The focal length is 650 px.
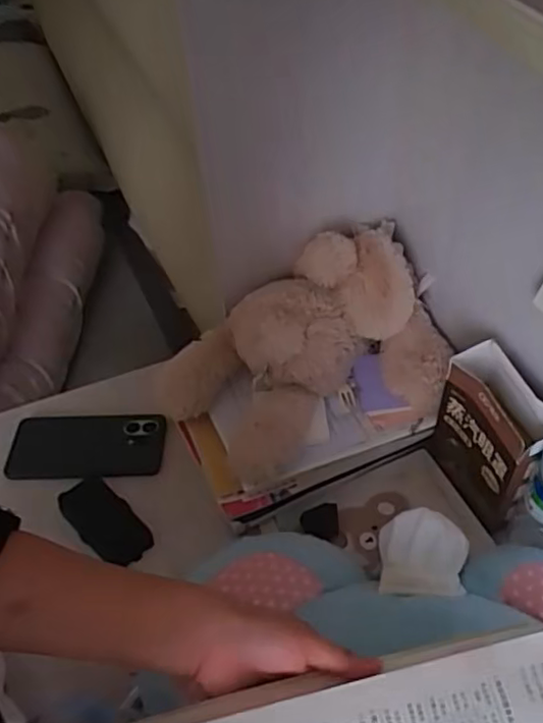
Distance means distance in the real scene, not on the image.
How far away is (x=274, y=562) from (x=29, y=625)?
0.785ft

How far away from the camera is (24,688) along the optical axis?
22.27 inches

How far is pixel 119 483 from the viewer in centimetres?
72.2

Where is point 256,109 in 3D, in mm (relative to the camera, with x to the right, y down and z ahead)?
(-19, -401, 1072)

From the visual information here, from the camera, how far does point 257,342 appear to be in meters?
0.678

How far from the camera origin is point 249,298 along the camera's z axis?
2.367ft

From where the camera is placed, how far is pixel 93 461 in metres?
0.740

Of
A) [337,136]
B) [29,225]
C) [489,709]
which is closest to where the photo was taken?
[489,709]

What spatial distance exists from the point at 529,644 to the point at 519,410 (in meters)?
0.239

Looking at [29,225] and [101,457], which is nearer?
[101,457]

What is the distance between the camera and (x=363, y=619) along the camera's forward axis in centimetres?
53.3

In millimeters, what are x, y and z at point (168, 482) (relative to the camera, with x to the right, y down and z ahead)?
(-109, 133, 722)

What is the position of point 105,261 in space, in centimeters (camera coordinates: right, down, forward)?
(-33.1, -20.2, 139.4)

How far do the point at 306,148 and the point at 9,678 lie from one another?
2.852ft

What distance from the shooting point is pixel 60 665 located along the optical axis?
0.584m

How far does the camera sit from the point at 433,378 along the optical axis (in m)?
0.676

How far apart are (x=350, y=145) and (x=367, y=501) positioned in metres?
0.623

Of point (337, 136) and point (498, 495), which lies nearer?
point (498, 495)

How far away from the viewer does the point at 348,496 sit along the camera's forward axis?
2.221ft

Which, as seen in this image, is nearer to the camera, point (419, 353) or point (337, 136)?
point (419, 353)

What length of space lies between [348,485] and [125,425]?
0.269 metres

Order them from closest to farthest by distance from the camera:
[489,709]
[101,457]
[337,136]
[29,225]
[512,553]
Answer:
1. [489,709]
2. [512,553]
3. [101,457]
4. [337,136]
5. [29,225]

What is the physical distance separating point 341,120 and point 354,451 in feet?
1.875
